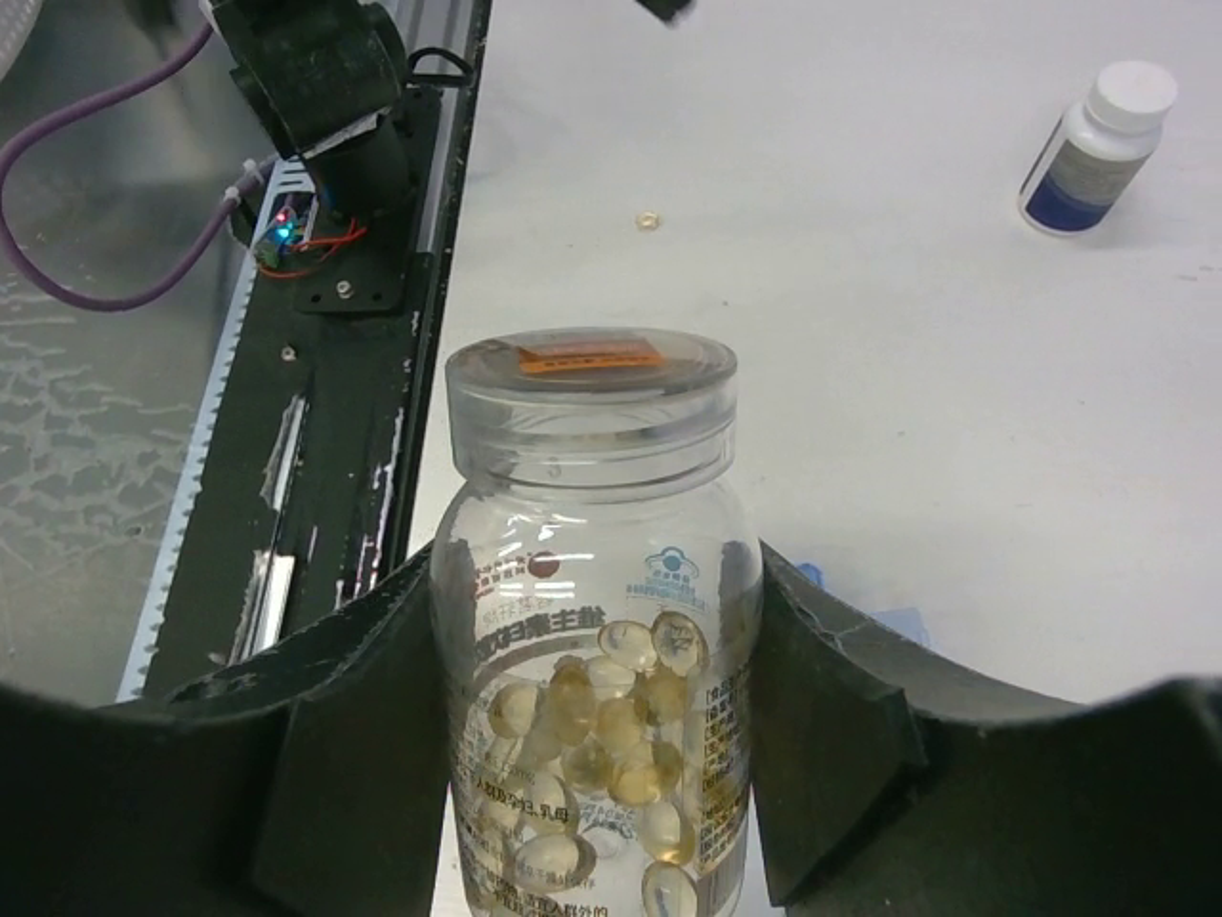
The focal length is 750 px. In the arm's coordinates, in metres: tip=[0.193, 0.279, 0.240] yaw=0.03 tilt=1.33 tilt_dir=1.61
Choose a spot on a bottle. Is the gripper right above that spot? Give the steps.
Bottle: pixel (596, 574)
Going straight down, the gripper lands at: (601, 545)
Offset right in the picture ≈ 0.003 m
Offset up in the picture ≈ -0.023 m
Picture right, in the arm's axes = (cos(yaw), sin(yaw)) = (cos(0.03), sin(0.03)) = (1.000, 0.030)
Picture up, in the arm's axes = (-sin(yaw), cos(yaw)) = (-0.030, 1.000)
Move = offset right × picture right + offset up × picture up = 0.003 × (1.000, 0.030) + (-0.023) × (-0.030, 1.000) = (0.004, -0.023) m
Goal = tip + move = (0.193, 0.279) + (0.004, -0.023) = (0.197, 0.256) m
Length of the move = √(0.004² + (-0.023)²) = 0.023 m
Lined up (within 0.02 m)? 0.023 ≥ 0.02, so no
